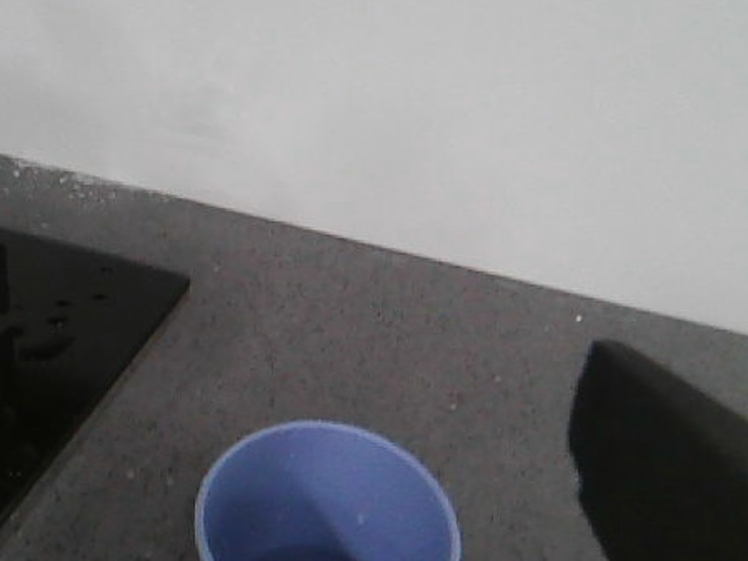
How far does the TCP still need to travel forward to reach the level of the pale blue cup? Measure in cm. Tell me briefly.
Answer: Still 14.0cm.
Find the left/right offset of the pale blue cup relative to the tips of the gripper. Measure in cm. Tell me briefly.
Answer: My estimate is 1.3cm right.
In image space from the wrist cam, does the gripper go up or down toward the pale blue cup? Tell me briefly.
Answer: In the picture, down.
